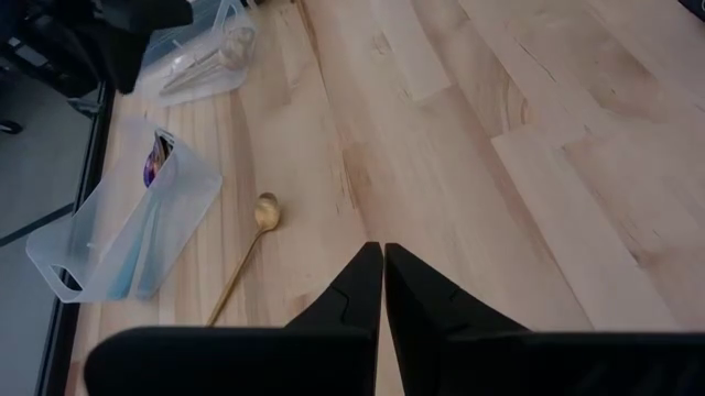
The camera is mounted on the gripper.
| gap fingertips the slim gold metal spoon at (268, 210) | 28.5 cm. |
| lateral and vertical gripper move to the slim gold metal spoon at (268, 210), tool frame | Left: 10.2 cm, down: 8.2 cm. |
